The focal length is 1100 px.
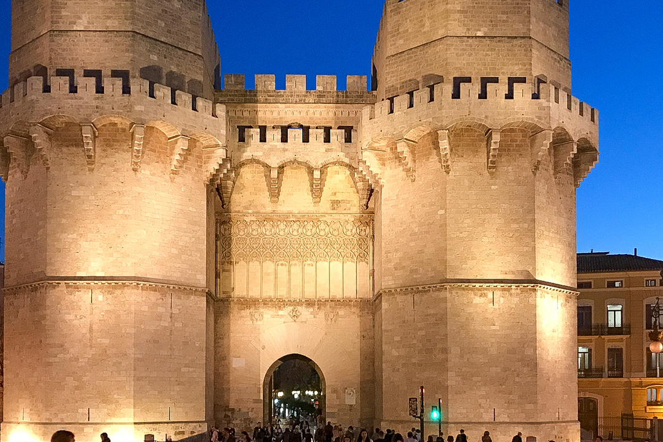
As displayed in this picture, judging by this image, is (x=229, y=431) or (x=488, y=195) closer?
(x=229, y=431)

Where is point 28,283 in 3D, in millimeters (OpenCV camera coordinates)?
(-8809, 1805, 31926)

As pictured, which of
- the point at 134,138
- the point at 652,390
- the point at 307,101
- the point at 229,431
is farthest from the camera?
the point at 652,390

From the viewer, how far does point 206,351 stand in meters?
33.8

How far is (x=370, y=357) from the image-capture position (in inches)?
1453

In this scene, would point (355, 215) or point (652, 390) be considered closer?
point (355, 215)

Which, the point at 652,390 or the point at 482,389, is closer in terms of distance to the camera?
the point at 482,389

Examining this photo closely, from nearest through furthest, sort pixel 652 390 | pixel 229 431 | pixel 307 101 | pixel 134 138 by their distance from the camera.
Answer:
pixel 229 431
pixel 134 138
pixel 307 101
pixel 652 390

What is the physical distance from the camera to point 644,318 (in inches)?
2036

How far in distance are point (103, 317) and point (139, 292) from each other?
1.23 m

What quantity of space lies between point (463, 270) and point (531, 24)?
7.66m

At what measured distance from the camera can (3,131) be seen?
32194 millimetres

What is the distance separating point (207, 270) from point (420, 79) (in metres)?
8.94

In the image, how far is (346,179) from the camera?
3742cm

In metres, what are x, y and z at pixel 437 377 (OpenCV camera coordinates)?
(3.04, 4.48, 31.79)

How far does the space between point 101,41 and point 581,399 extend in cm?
3134

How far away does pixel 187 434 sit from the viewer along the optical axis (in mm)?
32557

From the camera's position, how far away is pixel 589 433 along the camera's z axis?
126ft

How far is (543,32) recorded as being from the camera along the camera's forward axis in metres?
33.3

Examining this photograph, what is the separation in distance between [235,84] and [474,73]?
952 centimetres

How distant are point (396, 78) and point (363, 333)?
881 centimetres

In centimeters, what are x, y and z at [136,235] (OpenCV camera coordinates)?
(-563, 41, 3176)

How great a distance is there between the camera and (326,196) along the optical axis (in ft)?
123
